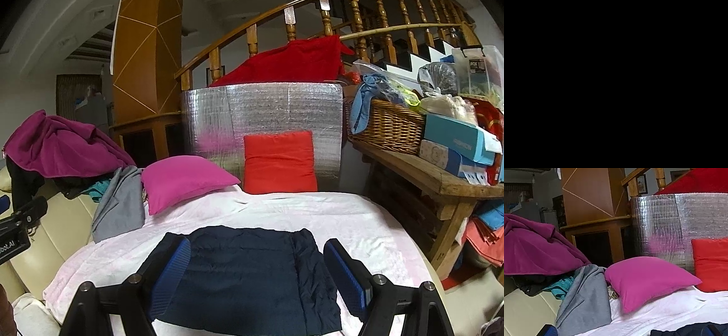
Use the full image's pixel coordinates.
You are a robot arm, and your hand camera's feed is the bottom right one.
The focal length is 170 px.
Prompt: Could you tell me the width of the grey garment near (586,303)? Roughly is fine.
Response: 24 centimetres.

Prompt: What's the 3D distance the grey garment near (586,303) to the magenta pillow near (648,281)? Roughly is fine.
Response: 31 centimetres.

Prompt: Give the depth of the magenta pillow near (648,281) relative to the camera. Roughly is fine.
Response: 77 centimetres.

